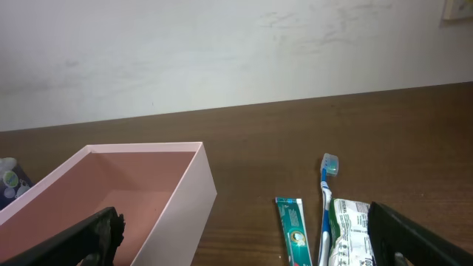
Question: Relative to the green-and-white packet at (349, 233), is steering to the right a move away from or toward it?
Answer: toward

Question: Seen from the wrist camera, if a straight sideways move brings the gripper against the toothpaste tube at (295, 230), which side of the toothpaste tube at (295, 230), right or left, gets touched?
Answer: left

